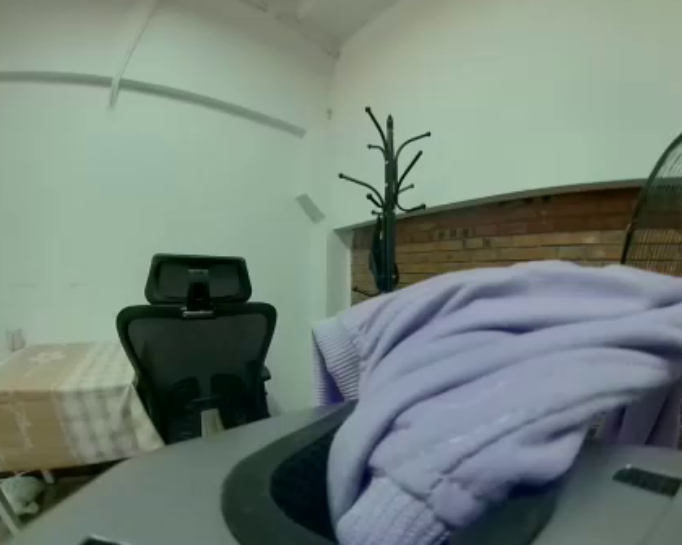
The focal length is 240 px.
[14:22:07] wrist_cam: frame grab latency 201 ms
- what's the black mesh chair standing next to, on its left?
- a table with a patterned cloth
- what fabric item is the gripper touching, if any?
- a light purple knit-cuffed garment
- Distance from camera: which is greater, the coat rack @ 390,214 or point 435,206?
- Point 435,206.
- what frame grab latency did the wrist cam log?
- The log shows a frame grab latency of 201 ms.
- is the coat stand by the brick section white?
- No, the coat stand is black.
